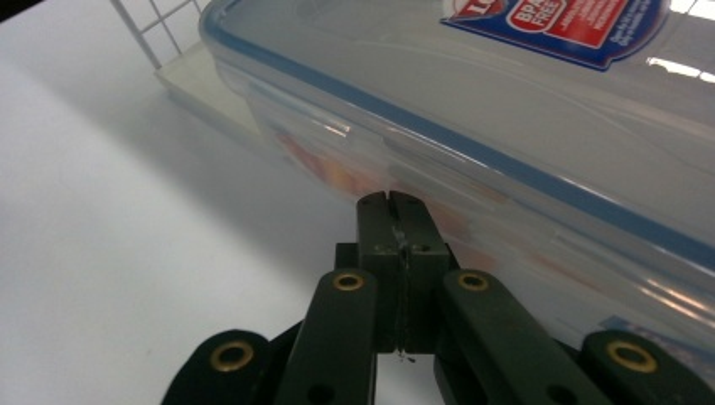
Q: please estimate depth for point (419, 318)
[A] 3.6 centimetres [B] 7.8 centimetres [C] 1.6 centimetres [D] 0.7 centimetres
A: B
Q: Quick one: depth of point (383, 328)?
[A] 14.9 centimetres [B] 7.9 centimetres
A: B
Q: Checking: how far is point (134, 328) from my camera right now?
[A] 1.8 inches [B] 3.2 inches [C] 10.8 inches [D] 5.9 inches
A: D
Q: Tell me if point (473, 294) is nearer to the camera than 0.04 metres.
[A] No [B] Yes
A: A
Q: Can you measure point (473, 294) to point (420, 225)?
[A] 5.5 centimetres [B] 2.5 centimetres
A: B
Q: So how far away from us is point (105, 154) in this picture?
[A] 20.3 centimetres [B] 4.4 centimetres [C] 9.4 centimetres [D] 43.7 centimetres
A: A
